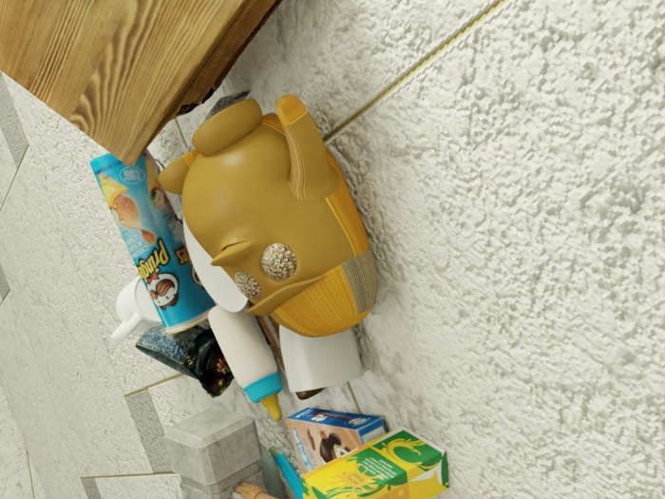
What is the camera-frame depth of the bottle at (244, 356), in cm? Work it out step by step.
Edges: (226, 309), (278, 420)
Physical size parallel to the image plane ~ 13.9 cm
Size in the image = sqrt((278 - 226)**2 + (420 - 309)**2) = 123 px
Focal length ~ 870 px
Distance = focal length * physical size / size in the image = 870 * 13.9 / 123 = 98.3 cm
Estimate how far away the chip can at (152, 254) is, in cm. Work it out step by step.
Edges: (110, 153), (187, 329)
Physical size parallel to the image plane ~ 23.2 cm
Size in the image = sqrt((187 - 110)**2 + (329 - 153)**2) = 192 px
Distance = focal length * physical size / size in the image = 870 * 23.2 / 192 = 105.1 cm
